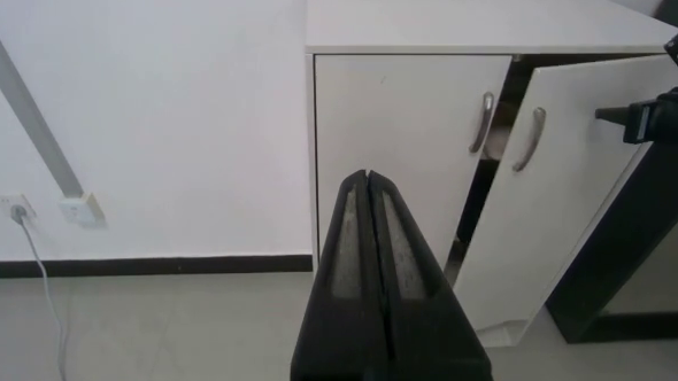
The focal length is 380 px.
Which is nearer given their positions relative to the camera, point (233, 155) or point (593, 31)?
point (593, 31)

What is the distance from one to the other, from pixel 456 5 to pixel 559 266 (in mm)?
478

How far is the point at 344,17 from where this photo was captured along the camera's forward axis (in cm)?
46.2

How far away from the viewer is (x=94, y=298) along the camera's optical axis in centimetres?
92.5

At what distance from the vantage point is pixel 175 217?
0.864 metres

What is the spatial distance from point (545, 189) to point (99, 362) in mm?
962

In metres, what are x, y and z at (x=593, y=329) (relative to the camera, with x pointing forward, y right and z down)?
(0.849, 0.581, 0.320)

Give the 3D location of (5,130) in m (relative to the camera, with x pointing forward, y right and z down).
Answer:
(0.704, -0.634, -0.114)

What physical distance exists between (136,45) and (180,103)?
11.5cm

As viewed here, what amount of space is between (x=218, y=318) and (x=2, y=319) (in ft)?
1.700

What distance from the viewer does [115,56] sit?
0.628 meters

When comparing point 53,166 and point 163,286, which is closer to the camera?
point 53,166

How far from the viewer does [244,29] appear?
0.615m

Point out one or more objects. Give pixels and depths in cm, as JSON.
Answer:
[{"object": "cabinet", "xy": [407, 125], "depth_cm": 45.5}]

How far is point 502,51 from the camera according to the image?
1.341 feet

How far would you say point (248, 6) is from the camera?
59.4 cm

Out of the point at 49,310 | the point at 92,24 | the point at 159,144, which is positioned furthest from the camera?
the point at 49,310

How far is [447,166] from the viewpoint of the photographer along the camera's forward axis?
1.658ft
